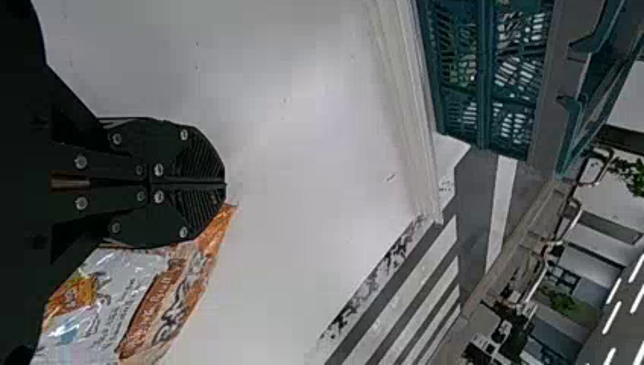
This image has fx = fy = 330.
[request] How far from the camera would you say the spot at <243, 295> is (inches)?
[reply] 12.8 inches
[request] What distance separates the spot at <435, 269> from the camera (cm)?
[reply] 348.8 centimetres
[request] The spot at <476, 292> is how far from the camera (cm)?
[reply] 576.6 centimetres
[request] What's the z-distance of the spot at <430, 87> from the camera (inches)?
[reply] 16.3 inches
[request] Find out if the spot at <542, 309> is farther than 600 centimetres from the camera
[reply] yes
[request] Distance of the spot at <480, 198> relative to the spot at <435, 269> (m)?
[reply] 0.926 metres
